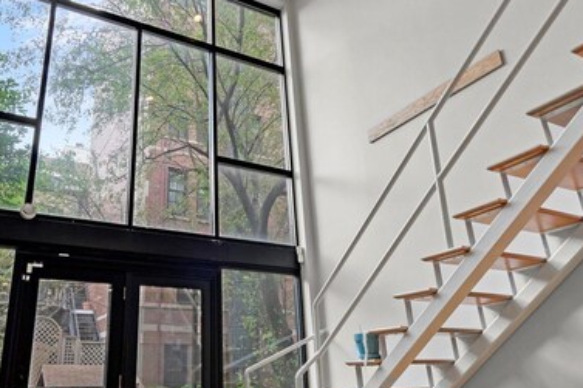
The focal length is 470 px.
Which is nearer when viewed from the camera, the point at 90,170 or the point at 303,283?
the point at 90,170

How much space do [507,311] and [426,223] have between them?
3.72ft

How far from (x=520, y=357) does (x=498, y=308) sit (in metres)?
0.38

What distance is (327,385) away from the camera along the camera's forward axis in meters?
5.01

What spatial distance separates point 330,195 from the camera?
543 centimetres

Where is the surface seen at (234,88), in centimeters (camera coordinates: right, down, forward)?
(-74, -131, 592)

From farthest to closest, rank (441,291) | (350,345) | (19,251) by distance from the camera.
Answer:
(350,345)
(19,251)
(441,291)

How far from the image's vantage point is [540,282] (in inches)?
126

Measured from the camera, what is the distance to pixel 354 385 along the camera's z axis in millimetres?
4637

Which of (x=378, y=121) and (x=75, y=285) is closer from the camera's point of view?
(x=75, y=285)

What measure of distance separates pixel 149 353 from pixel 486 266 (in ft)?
9.81

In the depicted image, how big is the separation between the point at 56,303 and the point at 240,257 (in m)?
1.93

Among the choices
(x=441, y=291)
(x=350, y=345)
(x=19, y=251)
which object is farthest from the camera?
(x=350, y=345)

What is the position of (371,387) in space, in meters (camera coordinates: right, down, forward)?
(0.54, 1.36, 3.35)

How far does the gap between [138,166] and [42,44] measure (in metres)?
1.62

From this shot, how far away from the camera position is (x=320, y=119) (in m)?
5.79

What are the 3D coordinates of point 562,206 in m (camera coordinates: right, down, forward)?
(1.72, 0.09, 3.37)

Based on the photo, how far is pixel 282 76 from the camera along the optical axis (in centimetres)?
647

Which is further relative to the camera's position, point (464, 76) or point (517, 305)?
point (464, 76)

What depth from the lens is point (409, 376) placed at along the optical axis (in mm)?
3998

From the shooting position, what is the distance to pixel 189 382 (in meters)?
4.39

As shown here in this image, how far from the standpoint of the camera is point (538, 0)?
3845 millimetres

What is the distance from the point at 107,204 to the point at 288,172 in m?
2.29
